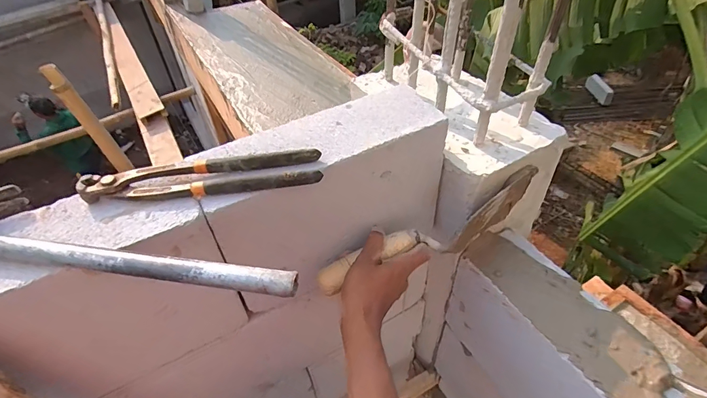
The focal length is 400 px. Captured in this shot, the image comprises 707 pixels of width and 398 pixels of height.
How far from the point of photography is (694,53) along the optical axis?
148.4cm

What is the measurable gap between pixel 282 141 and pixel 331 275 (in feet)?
0.55

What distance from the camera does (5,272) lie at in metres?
0.33

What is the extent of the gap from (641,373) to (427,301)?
353mm

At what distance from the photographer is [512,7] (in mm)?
406

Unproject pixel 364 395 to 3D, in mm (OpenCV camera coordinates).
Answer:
(11, 189, 380)

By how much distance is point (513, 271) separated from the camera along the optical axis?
21.09 inches

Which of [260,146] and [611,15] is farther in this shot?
[611,15]

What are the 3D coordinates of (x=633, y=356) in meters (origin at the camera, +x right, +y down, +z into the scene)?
(0.315, 0.177, 0.445)

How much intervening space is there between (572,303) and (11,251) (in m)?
0.58

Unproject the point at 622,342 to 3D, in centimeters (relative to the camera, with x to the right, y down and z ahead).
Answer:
(31.2, 16.6, 45.9)

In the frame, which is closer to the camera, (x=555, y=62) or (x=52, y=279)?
(x=52, y=279)

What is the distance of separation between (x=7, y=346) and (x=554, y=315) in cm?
56.3

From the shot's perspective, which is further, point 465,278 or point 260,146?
point 465,278

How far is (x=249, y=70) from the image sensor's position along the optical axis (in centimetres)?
208.7

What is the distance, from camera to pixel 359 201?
472 millimetres

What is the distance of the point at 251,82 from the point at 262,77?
0.258 feet

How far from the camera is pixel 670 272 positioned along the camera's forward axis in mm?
2181

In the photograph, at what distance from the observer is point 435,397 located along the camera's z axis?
86.1 cm

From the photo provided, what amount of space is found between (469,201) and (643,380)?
0.871ft

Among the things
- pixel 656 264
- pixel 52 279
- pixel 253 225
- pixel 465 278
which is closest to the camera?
pixel 52 279

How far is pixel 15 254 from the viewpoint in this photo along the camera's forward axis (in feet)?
1.07

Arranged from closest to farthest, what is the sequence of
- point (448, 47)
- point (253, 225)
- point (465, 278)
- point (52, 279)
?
point (52, 279), point (253, 225), point (448, 47), point (465, 278)
